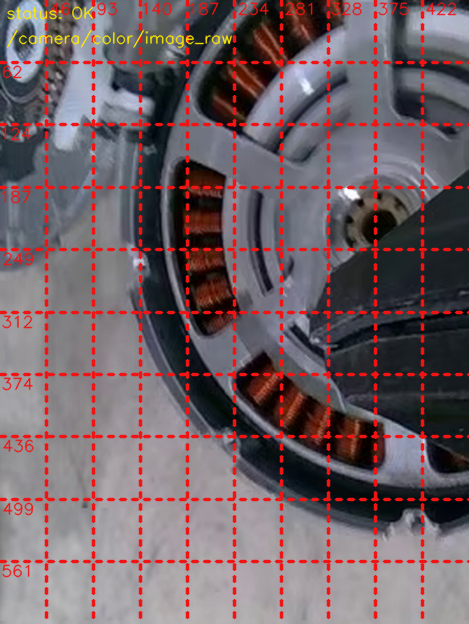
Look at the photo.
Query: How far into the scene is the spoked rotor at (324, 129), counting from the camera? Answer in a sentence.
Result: The camera sees the spoked rotor at (324, 129) at a depth of 12 cm.
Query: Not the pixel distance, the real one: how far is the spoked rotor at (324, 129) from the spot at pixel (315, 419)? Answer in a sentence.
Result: In the real scene, the spoked rotor at (324, 129) and the spot at pixel (315, 419) are separated by 5 cm, point to point.
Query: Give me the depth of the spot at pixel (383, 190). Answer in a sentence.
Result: The photo places the spot at pixel (383, 190) at a depth of 11 cm.
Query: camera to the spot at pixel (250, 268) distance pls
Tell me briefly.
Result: The depth of the spot at pixel (250, 268) is 13 cm.
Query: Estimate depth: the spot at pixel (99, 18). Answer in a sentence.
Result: Seen from the camera, the spot at pixel (99, 18) lies at a depth of 14 cm.
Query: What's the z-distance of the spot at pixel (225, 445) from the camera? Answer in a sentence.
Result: The spot at pixel (225, 445) appears at a camera distance of 13 cm.
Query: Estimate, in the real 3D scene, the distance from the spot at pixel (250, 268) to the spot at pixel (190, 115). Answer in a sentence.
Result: In the real scene, the spot at pixel (250, 268) and the spot at pixel (190, 115) are separated by 3 cm, point to point.
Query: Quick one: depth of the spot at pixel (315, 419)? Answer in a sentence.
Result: From where the picture was taken, the spot at pixel (315, 419) is about 12 cm away.
